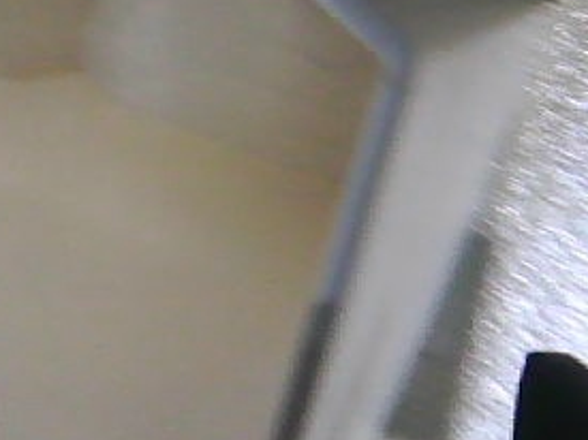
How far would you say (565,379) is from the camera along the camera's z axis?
110mm

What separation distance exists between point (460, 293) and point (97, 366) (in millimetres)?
277

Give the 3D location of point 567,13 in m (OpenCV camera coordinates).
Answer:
(0.141, -0.107, 0.548)

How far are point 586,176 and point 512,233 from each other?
48 mm

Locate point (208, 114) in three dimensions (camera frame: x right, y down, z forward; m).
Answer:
(-0.048, -0.060, 0.592)

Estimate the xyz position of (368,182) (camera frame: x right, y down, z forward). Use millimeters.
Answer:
(8, -4, 118)

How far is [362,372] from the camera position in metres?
0.231

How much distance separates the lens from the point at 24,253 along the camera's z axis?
38.4cm

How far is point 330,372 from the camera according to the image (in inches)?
5.71

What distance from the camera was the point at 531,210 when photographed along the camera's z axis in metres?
0.555

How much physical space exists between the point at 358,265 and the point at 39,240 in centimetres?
28.8

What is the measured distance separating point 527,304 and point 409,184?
43.0 cm

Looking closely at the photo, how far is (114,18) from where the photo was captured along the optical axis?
2.005ft

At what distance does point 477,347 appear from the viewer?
57.0cm

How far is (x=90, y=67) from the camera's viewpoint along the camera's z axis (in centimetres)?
61.5

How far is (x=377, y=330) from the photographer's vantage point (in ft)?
0.735

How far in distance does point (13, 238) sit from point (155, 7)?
0.251 m
